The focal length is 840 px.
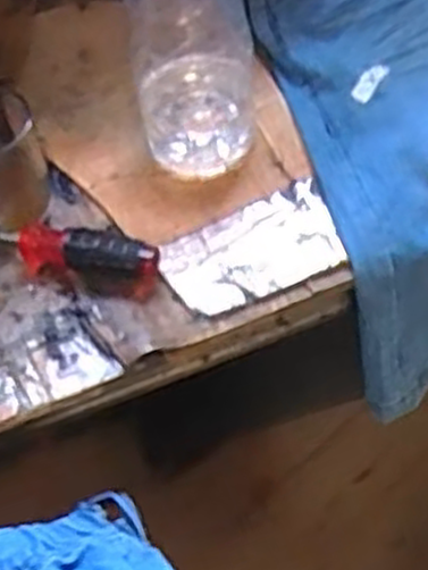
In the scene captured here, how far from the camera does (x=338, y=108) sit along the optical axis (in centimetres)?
66.6

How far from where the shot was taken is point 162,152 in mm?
660

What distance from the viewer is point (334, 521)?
138.6cm

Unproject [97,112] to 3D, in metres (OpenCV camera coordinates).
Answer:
(-0.098, -0.144, 0.705)

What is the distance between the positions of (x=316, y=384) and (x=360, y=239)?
889 millimetres

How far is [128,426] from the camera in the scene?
1460mm

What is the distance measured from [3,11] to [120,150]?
22.1 centimetres

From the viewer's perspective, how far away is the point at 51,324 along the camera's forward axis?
23.05 inches

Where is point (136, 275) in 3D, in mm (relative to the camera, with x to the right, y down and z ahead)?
(-55, -7, 591)

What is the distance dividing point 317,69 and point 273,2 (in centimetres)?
9.4

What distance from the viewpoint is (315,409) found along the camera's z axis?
147.2cm

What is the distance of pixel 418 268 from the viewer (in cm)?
61.2

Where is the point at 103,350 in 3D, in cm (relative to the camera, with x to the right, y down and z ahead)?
(-7.5, 4.5, 57.0)

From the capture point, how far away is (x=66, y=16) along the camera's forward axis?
78.4 centimetres

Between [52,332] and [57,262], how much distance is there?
5.4cm

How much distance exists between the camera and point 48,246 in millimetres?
599
